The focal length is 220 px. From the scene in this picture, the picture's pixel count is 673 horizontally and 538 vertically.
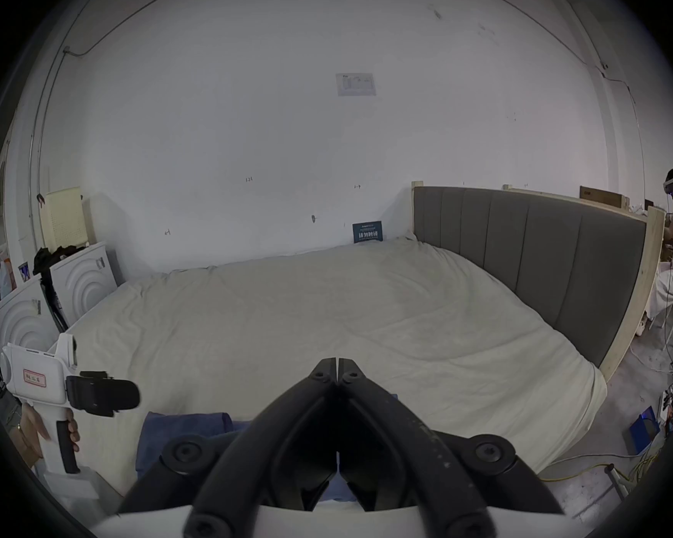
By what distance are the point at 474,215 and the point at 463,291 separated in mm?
277

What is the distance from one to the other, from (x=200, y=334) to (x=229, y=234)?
0.81 metres

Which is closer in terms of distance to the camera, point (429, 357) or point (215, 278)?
point (429, 357)

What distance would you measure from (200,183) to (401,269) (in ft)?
3.96

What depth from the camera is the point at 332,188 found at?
1179 millimetres

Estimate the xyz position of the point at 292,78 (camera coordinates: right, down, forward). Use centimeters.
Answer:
(-25.8, -108.8, 91.6)

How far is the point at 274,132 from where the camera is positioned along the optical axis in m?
1.03

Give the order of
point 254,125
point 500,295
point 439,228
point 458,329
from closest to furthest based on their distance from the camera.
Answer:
point 458,329 < point 500,295 < point 439,228 < point 254,125

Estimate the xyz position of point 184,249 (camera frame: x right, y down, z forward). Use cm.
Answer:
(-98.2, -12.4, 118.6)

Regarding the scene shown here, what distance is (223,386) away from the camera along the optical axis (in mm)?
373

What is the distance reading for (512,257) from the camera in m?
0.48

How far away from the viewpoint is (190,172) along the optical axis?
1039mm

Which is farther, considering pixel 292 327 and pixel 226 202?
pixel 226 202

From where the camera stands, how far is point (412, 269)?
780 mm

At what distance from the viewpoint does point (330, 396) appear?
3.12 inches

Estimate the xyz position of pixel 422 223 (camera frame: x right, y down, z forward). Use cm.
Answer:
(45.0, -24.0, 106.8)

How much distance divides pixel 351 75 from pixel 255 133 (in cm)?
65.6

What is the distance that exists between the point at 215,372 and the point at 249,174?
3.456ft

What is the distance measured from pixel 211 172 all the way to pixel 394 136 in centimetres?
109.5

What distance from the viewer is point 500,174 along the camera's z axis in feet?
4.01

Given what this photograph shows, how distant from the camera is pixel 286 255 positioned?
3.878 ft

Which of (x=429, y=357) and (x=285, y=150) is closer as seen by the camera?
(x=429, y=357)

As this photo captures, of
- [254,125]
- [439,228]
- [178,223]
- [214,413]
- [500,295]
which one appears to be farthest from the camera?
[178,223]
